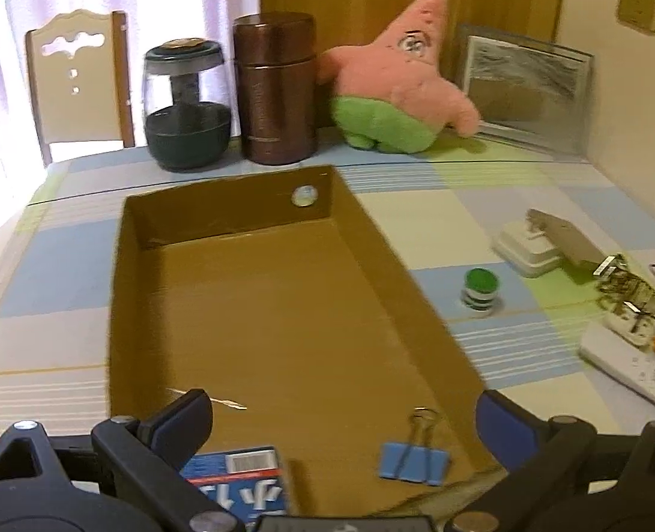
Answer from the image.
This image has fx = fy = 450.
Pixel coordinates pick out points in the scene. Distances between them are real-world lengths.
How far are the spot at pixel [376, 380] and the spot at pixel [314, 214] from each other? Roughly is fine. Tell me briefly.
It comes to 21 cm.
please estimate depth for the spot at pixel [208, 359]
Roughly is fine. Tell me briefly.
33 cm from the camera.
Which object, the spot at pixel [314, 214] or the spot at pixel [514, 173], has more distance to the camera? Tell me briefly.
The spot at pixel [514, 173] lies farther out.
